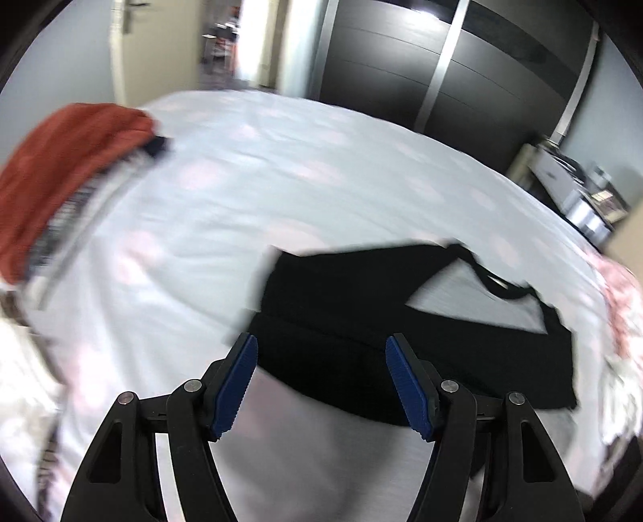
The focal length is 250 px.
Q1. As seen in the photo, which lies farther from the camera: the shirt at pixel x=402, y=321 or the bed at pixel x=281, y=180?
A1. bed

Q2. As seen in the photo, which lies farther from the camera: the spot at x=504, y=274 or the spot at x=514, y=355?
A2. spot at x=504, y=274

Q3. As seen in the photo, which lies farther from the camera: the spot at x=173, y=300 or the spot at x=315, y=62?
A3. spot at x=315, y=62

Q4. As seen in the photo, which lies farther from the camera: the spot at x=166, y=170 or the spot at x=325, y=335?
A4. spot at x=166, y=170

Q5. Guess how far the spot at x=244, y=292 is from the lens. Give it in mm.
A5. 210

